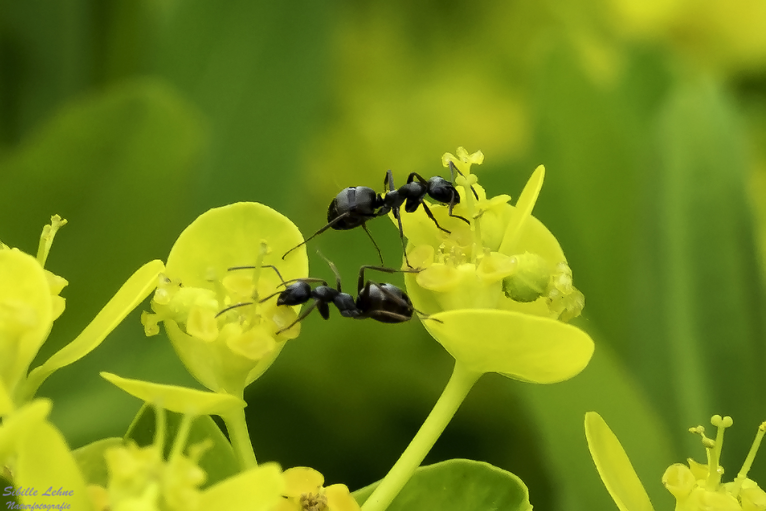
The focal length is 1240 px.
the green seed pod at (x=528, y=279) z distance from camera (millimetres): 58
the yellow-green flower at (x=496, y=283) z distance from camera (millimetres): 58
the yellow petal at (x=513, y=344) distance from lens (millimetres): 54
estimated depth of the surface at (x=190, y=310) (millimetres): 57
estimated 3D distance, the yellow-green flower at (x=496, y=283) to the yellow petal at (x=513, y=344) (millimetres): 5
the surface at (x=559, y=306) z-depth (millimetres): 60
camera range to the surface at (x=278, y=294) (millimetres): 60
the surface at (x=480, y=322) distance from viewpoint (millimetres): 53
